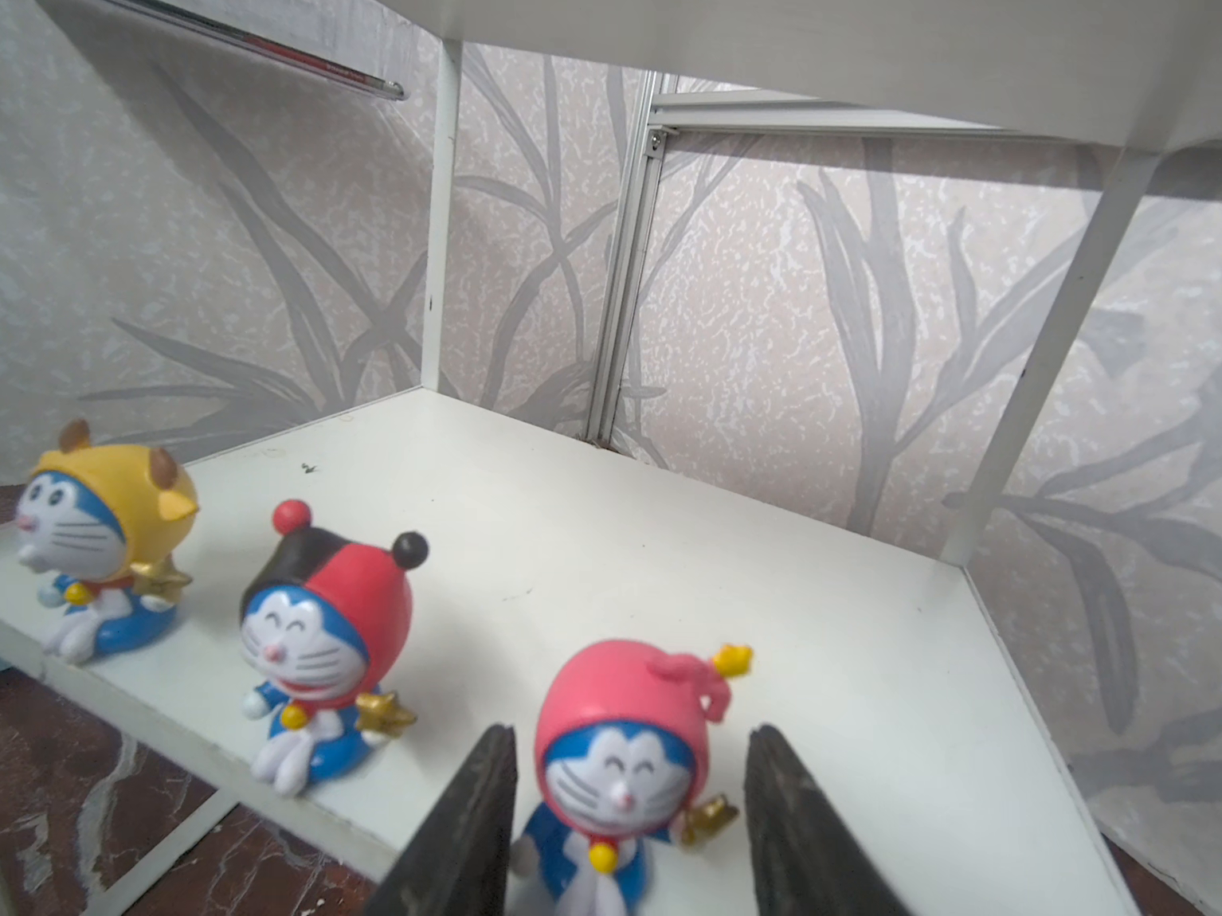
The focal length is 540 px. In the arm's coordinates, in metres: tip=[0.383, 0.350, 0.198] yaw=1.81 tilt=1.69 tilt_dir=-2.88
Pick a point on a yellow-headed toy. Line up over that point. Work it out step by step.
Yellow-headed toy: at (105, 524)
Spot straight below the gripper: (618, 749)
Error right in the image ≈ -0.108 m
Error up in the image ≈ 0.028 m
Image right, in the arm's axes = (cos(yaw), sin(yaw)) = (cos(1.81), sin(1.81)) = (-0.237, 0.972)
Image up, in the arm's axes = (-sin(yaw), cos(yaw)) = (-0.972, -0.237)
Move = error right · image right + error up · image up = -0.108 · (-0.237, 0.972) + 0.028 · (-0.972, -0.237) = (-0.002, -0.112) m
Goal = tip + move = (0.383, 0.350) + (-0.002, -0.112) = (0.381, 0.238) m
Distance to move = √((-0.002)² + (-0.112)²) = 0.112 m
Lined up before moving (within 0.02 m)? 0.112 ≥ 0.02, so no
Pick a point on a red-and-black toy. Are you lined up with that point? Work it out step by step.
Red-and-black toy: at (330, 622)
Spot straight below the gripper: (618, 749)
Error right in the image ≈ -0.053 m
Error up in the image ≈ 0.007 m
Image right, in the arm's axes = (cos(yaw), sin(yaw)) = (cos(1.81), sin(1.81)) = (-0.237, 0.972)
Image up, in the arm's axes = (-sin(yaw), cos(yaw)) = (-0.972, -0.237)
Move = error right · image right + error up · image up = -0.053 · (-0.237, 0.972) + 0.007 · (-0.972, -0.237) = (0.006, -0.053) m
Goal = tip + move = (0.383, 0.350) + (0.006, -0.053) = (0.389, 0.297) m
Distance to move = √(0.006² + (-0.053)²) = 0.053 m
Lined up (within 0.02 m)? 0.053 ≥ 0.02, so no
